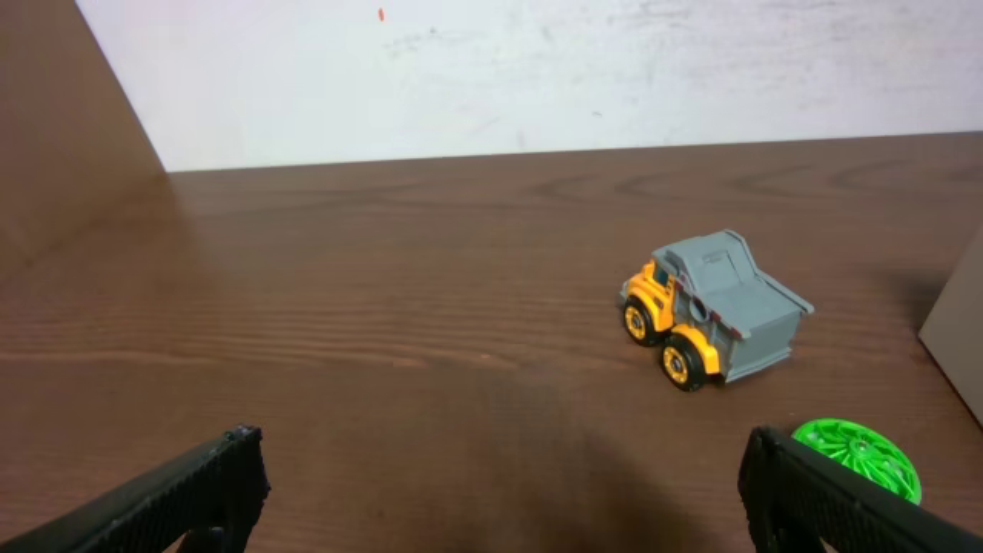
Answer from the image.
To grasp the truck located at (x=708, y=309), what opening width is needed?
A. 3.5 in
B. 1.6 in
A.
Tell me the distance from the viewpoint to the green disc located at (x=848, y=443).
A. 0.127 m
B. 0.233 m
B.
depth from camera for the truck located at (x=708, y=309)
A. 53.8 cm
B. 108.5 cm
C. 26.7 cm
C.
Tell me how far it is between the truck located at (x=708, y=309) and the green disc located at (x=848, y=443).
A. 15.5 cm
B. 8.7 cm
B.
